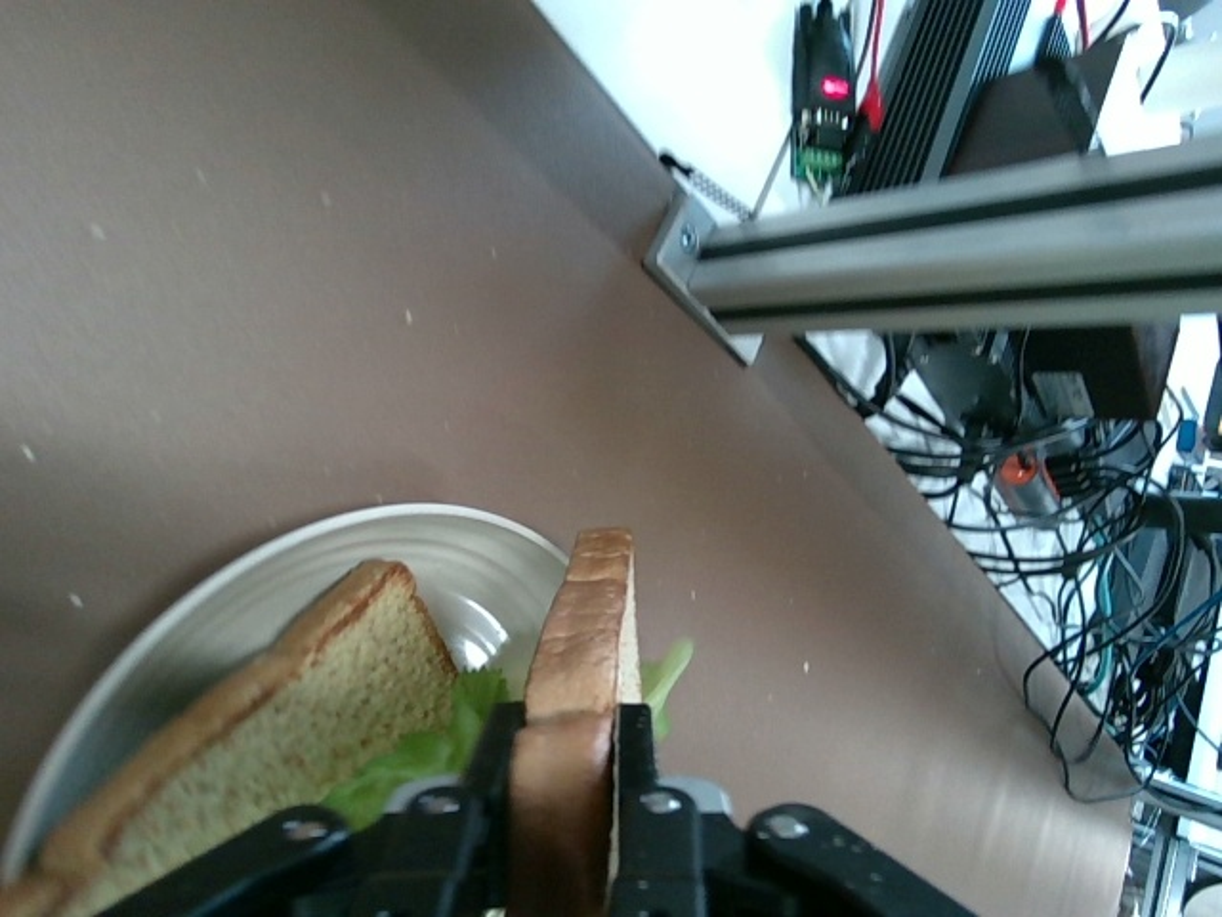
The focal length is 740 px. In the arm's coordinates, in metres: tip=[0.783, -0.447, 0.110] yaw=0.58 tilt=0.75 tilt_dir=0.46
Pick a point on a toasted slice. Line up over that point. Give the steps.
Toasted slice: pixel (358, 673)
Where the gripper would land: (390, 635)
Error right in the image ≈ -0.012 m
Error up in the image ≈ -0.009 m
Image right, in the arm's axes = (cos(yaw), sin(yaw)) = (cos(0.58), sin(0.58)) = (0.836, 0.548)
Image up, in the arm's axes = (-sin(yaw), cos(yaw)) = (-0.548, 0.836)
Move = error right · image right + error up · image up = -0.012 · (0.836, 0.548) + (-0.009) · (-0.548, 0.836) = (-0.005, -0.014) m
Goal = tip + move = (0.783, -0.447) + (-0.005, -0.014) = (0.778, -0.461) m
Length of the move = √((-0.005)² + (-0.014)²) = 0.015 m
Already lined up (within 0.02 m)? 0.015 < 0.02, so yes
